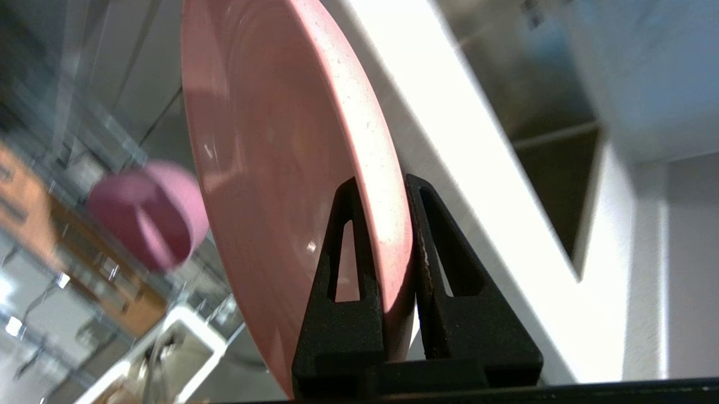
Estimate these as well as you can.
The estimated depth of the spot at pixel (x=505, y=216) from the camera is 14.5 inches.
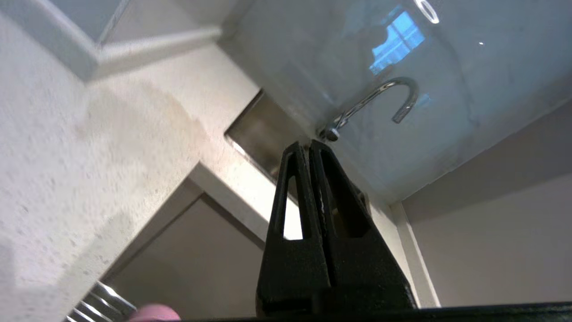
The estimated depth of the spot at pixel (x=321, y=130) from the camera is 39.2 inches.
